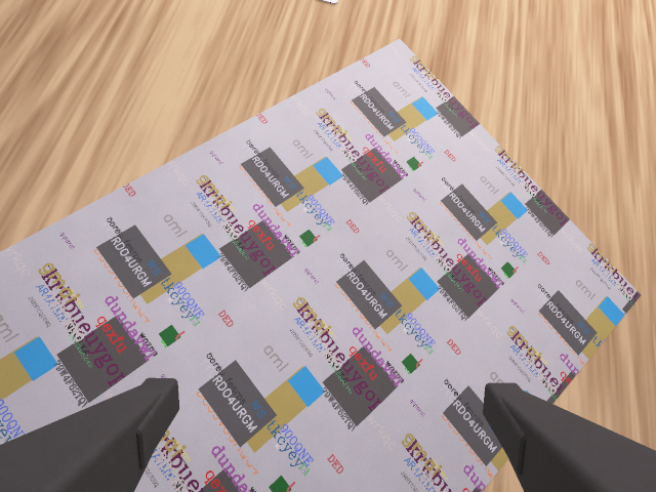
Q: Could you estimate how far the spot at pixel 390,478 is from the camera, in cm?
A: 18.2 cm
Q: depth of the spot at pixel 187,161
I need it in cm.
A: 21.3 cm
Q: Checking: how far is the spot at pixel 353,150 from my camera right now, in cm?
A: 23.5 cm
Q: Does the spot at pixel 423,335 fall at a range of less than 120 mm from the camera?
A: no
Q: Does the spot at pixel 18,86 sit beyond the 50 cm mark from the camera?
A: no
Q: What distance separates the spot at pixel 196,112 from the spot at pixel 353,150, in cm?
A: 8.6 cm
